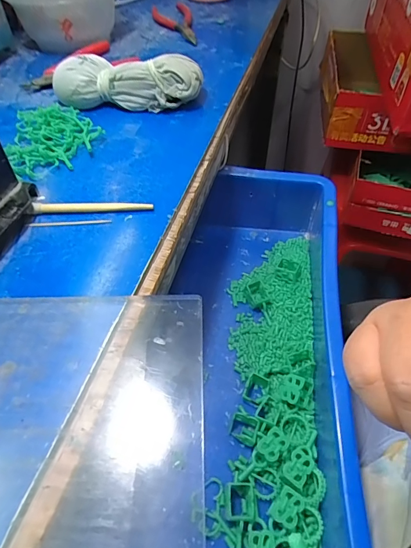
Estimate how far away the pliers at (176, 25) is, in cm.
50.8
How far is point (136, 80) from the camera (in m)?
0.35
